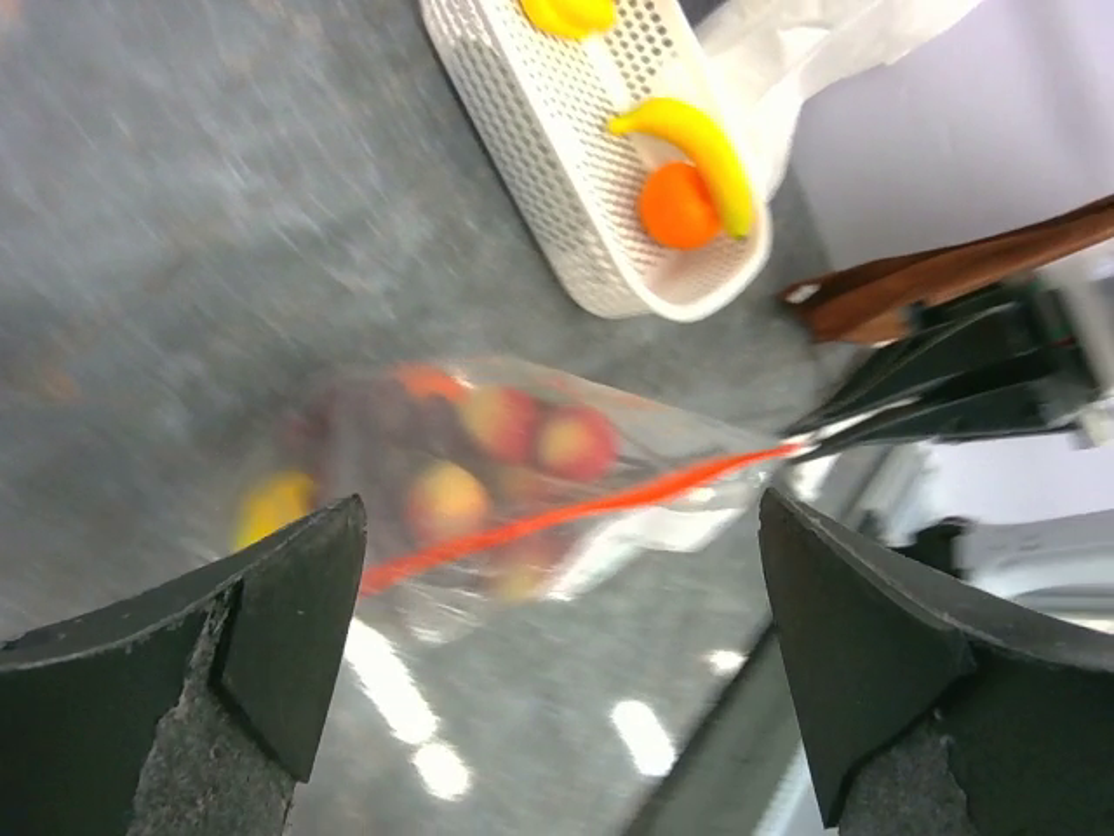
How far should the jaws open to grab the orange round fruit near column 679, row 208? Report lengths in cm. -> Around 6.5 cm, I'd say.
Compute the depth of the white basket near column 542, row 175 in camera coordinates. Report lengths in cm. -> Roughly 49.5 cm from the viewpoint.
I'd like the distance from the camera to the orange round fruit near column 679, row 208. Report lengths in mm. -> Depth: 593 mm.
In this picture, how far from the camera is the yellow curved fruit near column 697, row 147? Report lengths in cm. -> Its depth is about 60.0 cm.
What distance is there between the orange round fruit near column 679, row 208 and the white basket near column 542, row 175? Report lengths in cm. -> About 15.1 cm apart.
